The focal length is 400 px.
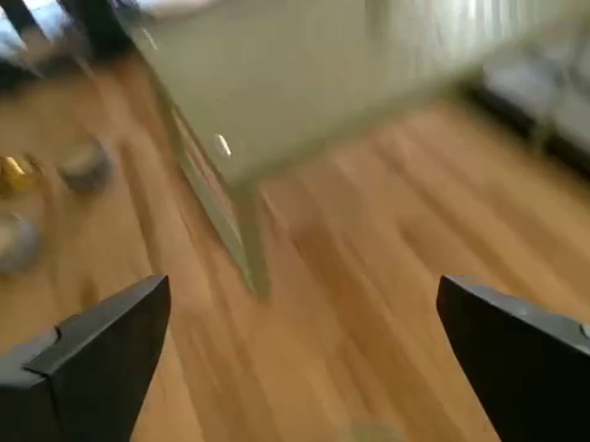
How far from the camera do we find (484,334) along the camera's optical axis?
89 mm

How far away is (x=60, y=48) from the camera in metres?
0.605

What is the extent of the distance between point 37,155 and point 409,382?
0.504m

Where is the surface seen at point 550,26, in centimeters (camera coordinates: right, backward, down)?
(17.5, -28.1, -13.4)

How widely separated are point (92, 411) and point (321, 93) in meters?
0.232

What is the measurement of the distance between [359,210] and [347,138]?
6.11 inches

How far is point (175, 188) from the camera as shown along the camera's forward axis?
434 millimetres

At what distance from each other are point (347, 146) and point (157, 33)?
22.2 cm

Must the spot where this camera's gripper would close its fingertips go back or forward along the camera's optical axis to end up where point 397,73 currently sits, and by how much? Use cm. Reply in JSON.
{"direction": "forward", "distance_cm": 15.5}

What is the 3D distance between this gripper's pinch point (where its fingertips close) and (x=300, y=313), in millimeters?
233

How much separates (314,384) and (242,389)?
0.179ft

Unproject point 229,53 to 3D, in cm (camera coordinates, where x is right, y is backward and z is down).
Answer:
(-5.1, -30.5, -13.0)

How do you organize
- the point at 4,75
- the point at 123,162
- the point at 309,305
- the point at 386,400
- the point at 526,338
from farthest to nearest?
the point at 4,75, the point at 123,162, the point at 309,305, the point at 386,400, the point at 526,338

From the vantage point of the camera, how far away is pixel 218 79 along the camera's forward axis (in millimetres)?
286

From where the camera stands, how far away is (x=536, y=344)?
0.075 meters

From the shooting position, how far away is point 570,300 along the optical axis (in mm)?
319

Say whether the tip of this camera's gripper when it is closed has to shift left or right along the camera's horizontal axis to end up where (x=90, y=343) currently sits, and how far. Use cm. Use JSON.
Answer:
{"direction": "left", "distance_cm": 4.0}

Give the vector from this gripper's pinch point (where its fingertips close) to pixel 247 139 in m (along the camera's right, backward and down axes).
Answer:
(-0.034, -0.133, -0.069)

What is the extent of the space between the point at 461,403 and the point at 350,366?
7.9 cm

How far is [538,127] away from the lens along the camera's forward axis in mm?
423

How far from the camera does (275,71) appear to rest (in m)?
0.283

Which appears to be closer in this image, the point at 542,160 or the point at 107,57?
the point at 542,160

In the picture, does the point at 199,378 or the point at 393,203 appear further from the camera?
the point at 393,203

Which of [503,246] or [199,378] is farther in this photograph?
[503,246]

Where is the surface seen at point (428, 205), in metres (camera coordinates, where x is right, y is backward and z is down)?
(0.127, -0.387, -0.015)

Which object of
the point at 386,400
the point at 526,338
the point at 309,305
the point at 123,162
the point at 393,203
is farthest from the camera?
the point at 123,162

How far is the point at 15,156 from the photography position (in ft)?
1.597
